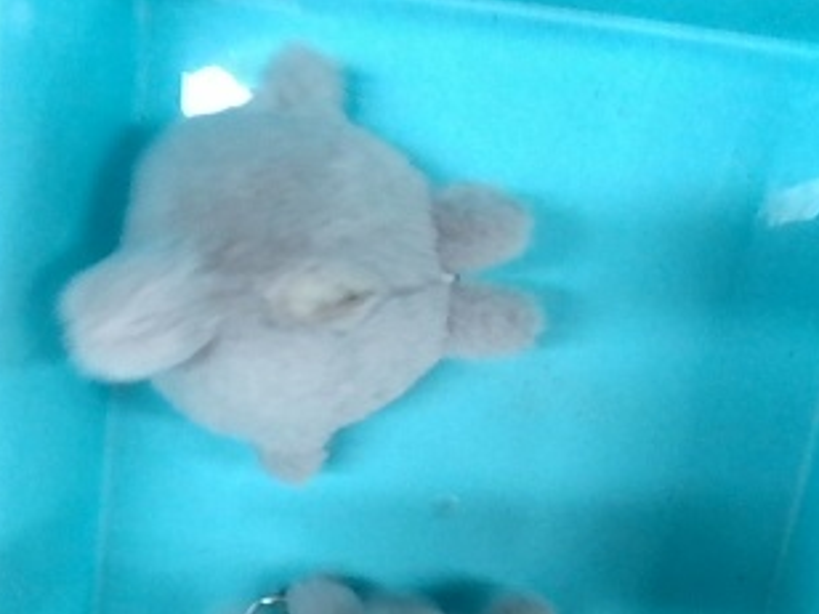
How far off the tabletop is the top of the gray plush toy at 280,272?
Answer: 6.4cm.
